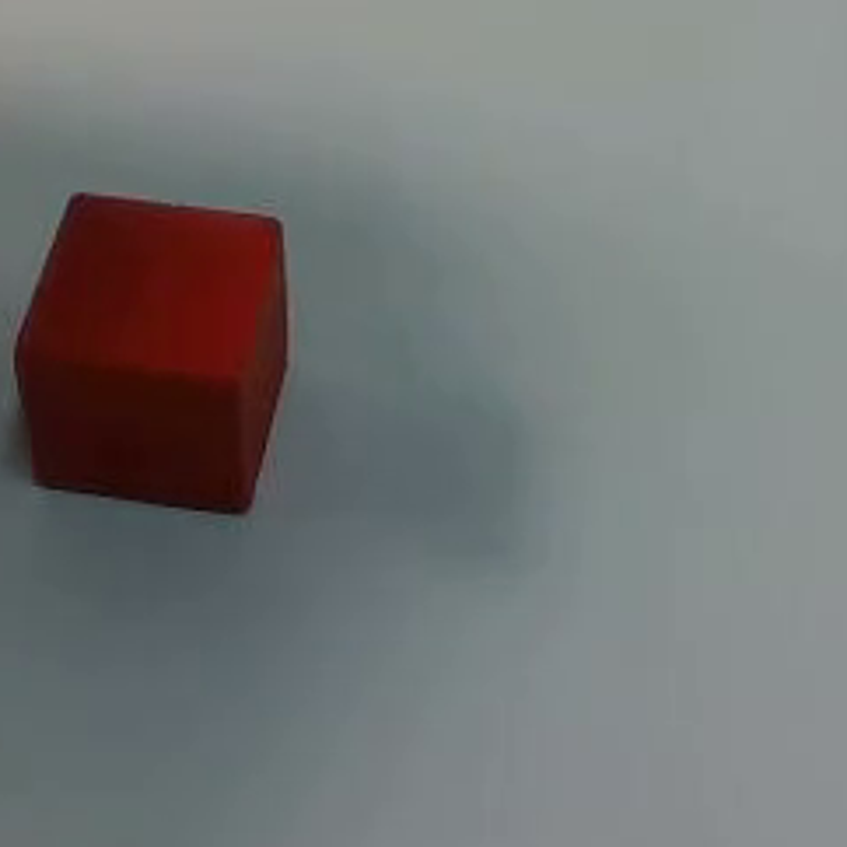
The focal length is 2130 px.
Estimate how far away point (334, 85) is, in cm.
57.8
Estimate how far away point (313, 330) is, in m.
0.518
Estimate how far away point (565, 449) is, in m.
0.493
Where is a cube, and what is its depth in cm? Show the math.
Pixel: (159, 355)
Endpoints: (130, 498), (172, 207)
Span in pixels = sqrt((172 - 130)^2 + (498 - 207)^2) = 294 px
True span ≈ 6.6 cm
Distance = focal length * true span / span in pixels = 2130 * 6.6 / 294 = 47.8 cm
